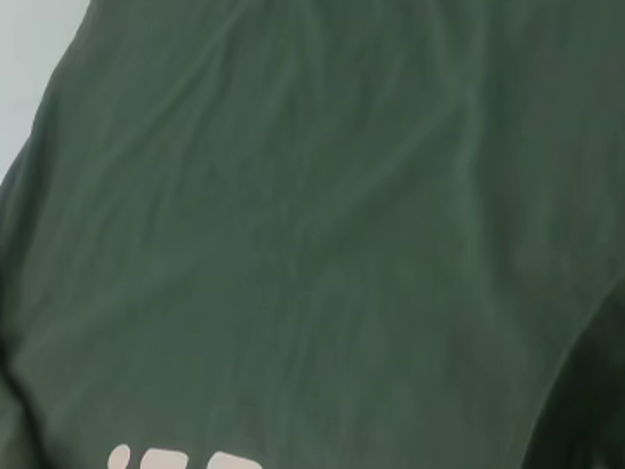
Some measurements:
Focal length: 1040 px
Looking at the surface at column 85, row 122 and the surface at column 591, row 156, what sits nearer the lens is the surface at column 591, row 156.
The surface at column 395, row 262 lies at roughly 0.401 m from the camera.
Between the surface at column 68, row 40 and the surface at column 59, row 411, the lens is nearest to the surface at column 59, row 411.
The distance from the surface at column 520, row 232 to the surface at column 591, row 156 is 0.036 m.
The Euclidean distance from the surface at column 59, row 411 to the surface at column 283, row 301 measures 0.136 m.
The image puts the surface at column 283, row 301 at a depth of 0.432 m.
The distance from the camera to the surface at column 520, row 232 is 0.370 m.
